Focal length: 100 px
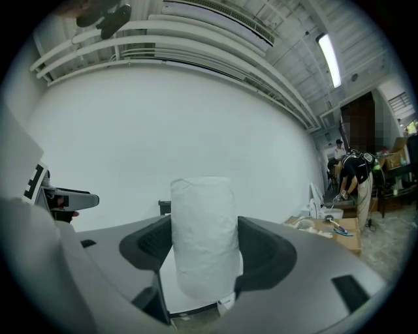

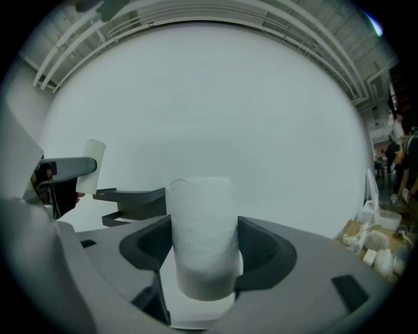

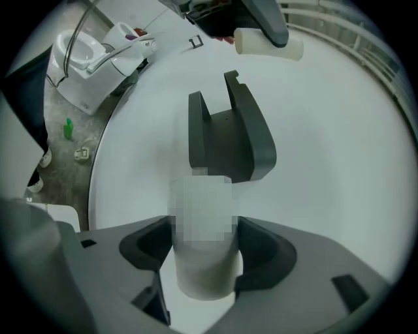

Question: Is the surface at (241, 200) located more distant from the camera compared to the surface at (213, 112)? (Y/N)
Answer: N

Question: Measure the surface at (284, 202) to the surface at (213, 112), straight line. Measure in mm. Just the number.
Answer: 258

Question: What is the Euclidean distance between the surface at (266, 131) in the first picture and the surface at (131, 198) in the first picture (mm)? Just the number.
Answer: 1521

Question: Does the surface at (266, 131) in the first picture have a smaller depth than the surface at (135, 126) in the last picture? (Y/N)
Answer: N

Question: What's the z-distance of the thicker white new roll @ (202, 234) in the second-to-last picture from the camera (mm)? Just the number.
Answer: 71

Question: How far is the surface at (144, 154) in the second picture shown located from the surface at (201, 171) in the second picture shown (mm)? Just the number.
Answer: 177

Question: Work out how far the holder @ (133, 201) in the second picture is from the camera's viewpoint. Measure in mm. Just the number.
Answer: 155

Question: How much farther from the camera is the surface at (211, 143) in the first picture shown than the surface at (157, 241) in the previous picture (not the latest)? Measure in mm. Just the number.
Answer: 700

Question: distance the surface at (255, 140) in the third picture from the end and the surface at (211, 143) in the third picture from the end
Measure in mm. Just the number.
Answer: 533

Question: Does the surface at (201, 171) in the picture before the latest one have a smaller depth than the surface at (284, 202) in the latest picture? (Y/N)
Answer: N

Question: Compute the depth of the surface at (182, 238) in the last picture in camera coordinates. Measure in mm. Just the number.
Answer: 70

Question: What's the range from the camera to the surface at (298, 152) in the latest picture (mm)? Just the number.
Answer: 149

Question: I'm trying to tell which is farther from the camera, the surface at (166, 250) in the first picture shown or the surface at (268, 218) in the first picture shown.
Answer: surface at (268, 218) in the first picture shown

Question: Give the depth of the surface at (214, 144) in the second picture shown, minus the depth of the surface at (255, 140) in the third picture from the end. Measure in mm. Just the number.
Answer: -703

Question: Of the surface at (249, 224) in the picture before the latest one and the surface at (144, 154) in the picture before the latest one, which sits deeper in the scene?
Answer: surface at (144, 154) in the picture before the latest one

